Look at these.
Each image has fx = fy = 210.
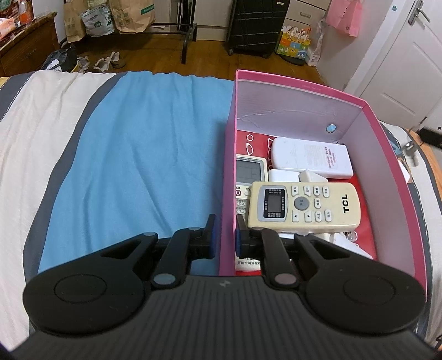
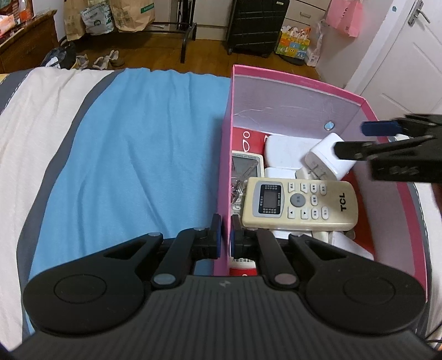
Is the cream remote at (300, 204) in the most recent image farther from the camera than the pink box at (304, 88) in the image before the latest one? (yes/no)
no
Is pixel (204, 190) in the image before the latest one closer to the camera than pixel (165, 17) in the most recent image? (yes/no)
yes
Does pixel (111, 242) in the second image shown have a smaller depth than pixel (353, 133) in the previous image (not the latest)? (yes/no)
yes
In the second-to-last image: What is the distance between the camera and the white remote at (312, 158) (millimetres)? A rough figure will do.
263 millimeters
